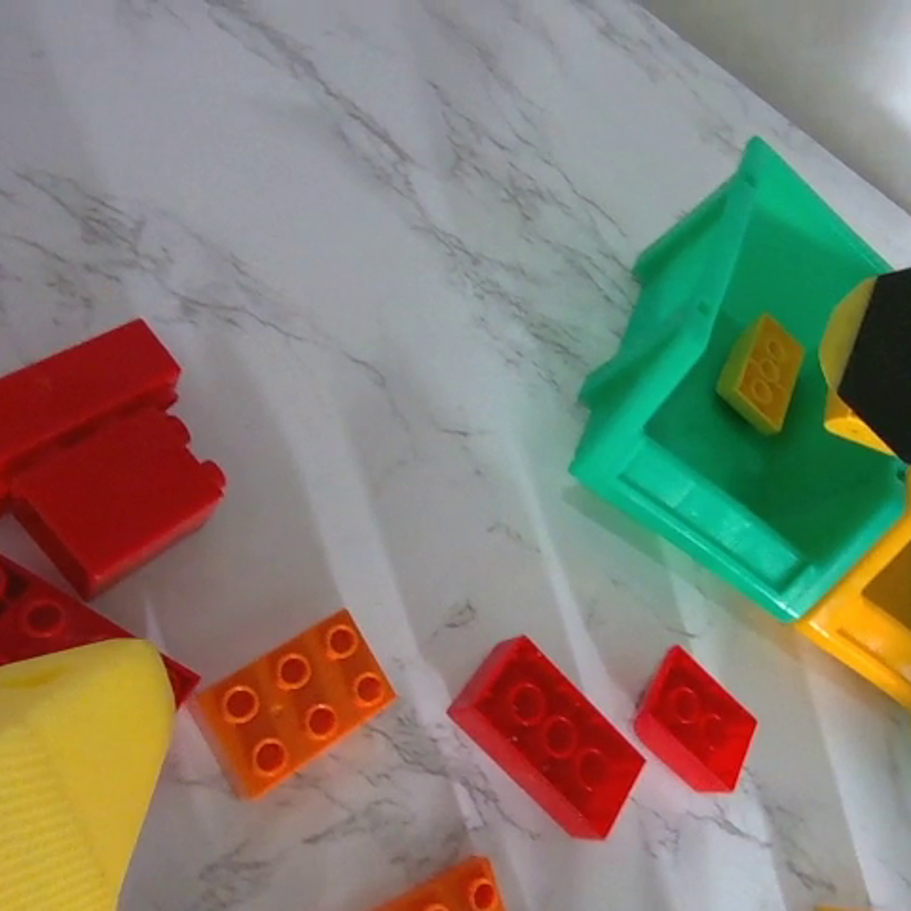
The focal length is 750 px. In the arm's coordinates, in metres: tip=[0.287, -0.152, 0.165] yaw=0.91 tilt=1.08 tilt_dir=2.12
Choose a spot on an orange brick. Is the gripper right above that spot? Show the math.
Orange brick: pixel (278, 712)
Going straight down, the gripper lands at: (262, 742)
Error right in the picture ≈ 0.003 m
Error up in the picture ≈ 0.007 m
Picture right, in the arm's axes = (cos(yaw), sin(yaw)) = (cos(0.91), sin(0.91)) = (0.614, 0.790)
Picture up, in the arm's axes = (-sin(yaw), cos(yaw)) = (-0.790, 0.614)
Move = error right * picture right + error up * picture up = 0.003 * (0.614, 0.790) + 0.007 * (-0.790, 0.614) = (-0.004, 0.007) m
Goal = tip + move = (0.287, -0.152) + (-0.004, 0.007) = (0.283, -0.145) m
Distance to move = sqrt((-0.004)^2 + 0.007^2) = 0.008 m
Lined up (within 0.02 m)? 0.008 < 0.02, so yes
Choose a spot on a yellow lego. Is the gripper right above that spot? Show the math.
Yellow lego: pixel (758, 378)
Going straight down, the gripper lands at: (262, 742)
Error right in the picture ≈ 0.206 m
Error up in the picture ≈ 0.179 m
Picture right, in the arm's axes = (cos(yaw), sin(yaw)) = (cos(0.91), sin(0.91)) = (0.614, 0.790)
Picture up, in the arm's axes = (-sin(yaw), cos(yaw)) = (-0.790, 0.614)
Move = error right * picture right + error up * picture up = 0.206 * (0.614, 0.790) + 0.179 * (-0.790, 0.614) = (-0.015, 0.273) m
Goal = tip + move = (0.287, -0.152) + (-0.015, 0.273) = (0.272, 0.121) m
Distance to move = sqrt((-0.015)^2 + 0.273^2) = 0.273 m
Lined up (within 0.02 m)? 0.273 >= 0.02, so no
